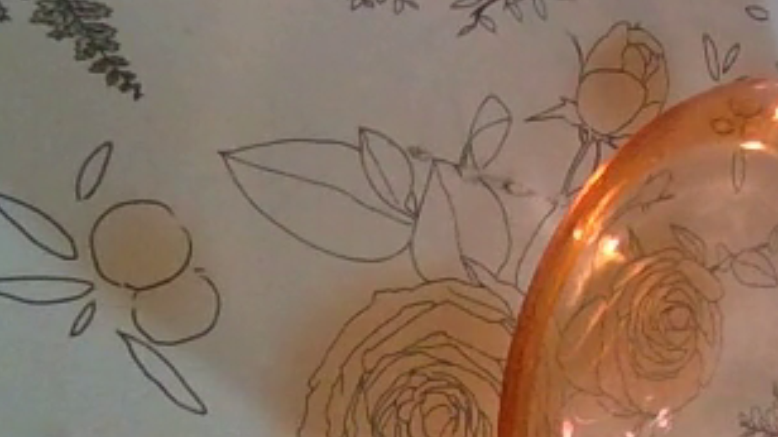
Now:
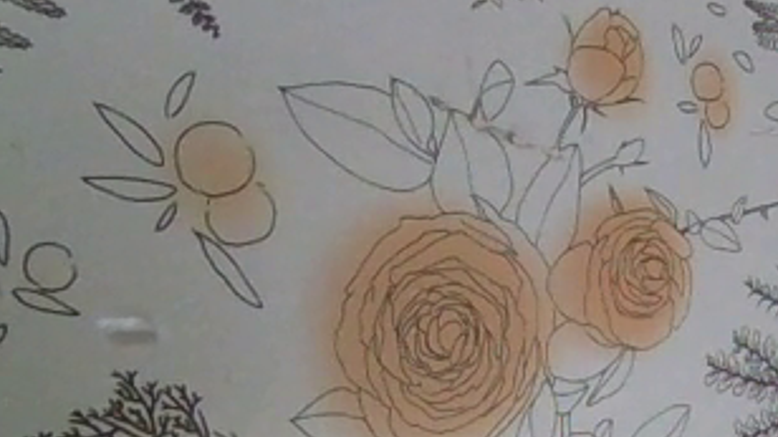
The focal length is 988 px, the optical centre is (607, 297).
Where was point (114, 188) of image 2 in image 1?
[15, 290]
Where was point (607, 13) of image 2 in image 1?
[625, 28]
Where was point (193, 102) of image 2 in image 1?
[111, 179]
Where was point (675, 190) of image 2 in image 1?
[704, 224]
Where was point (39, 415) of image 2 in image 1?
out of view
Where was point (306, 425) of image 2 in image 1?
out of view
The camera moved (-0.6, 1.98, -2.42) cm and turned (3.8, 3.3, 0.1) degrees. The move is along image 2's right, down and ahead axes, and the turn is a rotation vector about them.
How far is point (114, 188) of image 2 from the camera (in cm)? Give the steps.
Same point in image 1: (15, 290)
Lens distortion: small
With the camera's turn undone = (15, 290) rotated by (-3.8, -3.3, -0.1) degrees = (-66, 358)
Disparity in x = -66 - 114 = -180 px
Pixels from centre = -66 - 607 = -673 px
Depth = (focal length × move right - pixels from centre × move ahead) / disparity = (988 × (-0.6) - (-673) × (-2.42)) / (-180) = (-592.8 - 1628.66) / (-180) = -2221.46 / (-180) = 12.3 cm
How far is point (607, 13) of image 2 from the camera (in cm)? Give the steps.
Same point in image 1: (625, 28)
Lens distortion: small
With the camera's turn undone = (625, 28) rotated by (-3.8, -3.3, -0.1) degrees = (568, 97)
Disparity in y = 97 - 13 = 84 px
Pixels from centre = 97 - 297 = -200 px
Depth = (focal length × move down - pixels from centre × move ahead) / disparity = (988 × 1.98 - (-200) × (-2.42)) / 84 = (1956.24 - 484) / 84 = 1472.24 / 84 = 17.5 cm
